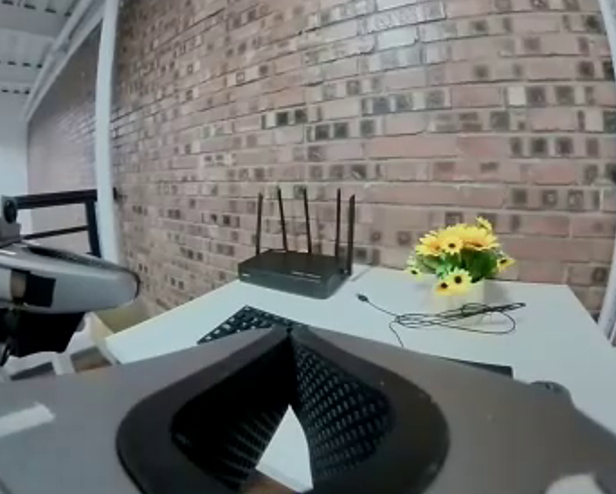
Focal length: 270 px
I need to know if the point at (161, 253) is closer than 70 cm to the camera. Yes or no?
No.

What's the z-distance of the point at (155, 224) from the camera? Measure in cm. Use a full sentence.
The camera is separated from the point at (155, 224) by 133.2 cm.

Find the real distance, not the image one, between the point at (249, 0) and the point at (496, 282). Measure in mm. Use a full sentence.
A string stretched from the point at (249, 0) to the point at (496, 282) would measure 1225 mm.

